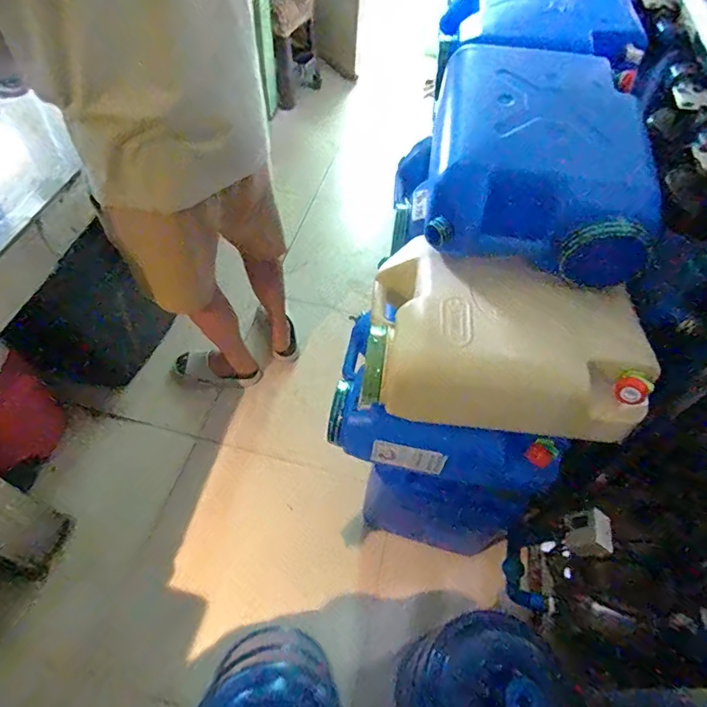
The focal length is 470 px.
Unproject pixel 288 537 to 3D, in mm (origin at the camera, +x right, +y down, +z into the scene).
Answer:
(-187, 531, 1338)

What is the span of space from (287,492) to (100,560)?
51.7 centimetres

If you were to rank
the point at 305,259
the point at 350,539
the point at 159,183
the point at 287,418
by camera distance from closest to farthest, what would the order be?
1. the point at 159,183
2. the point at 350,539
3. the point at 287,418
4. the point at 305,259

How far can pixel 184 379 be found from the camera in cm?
143.4

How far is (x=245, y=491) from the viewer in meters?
1.418

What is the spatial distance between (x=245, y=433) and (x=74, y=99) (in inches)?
40.08

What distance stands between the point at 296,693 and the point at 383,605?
0.400 metres

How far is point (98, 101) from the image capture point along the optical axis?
2.252 ft

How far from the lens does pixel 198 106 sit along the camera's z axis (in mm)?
766

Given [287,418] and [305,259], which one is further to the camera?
[305,259]

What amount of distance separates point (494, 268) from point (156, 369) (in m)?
1.104

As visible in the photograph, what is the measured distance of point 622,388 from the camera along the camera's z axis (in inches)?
25.51

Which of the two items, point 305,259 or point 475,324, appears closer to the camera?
point 475,324

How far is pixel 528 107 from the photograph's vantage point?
71.7cm

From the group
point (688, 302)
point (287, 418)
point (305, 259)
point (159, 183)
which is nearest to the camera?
point (688, 302)

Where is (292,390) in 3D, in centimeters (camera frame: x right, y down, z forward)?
(-19.8, 12.0, 150.4)

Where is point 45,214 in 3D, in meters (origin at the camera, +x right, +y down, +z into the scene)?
(-0.630, -0.284, 0.953)

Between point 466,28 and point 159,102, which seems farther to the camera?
point 466,28

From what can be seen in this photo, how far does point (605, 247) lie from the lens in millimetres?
684

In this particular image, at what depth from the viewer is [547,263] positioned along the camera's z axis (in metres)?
0.710

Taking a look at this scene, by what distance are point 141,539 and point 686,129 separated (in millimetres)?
1514

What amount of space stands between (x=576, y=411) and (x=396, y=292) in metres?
0.351

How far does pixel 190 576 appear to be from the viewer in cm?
133.2
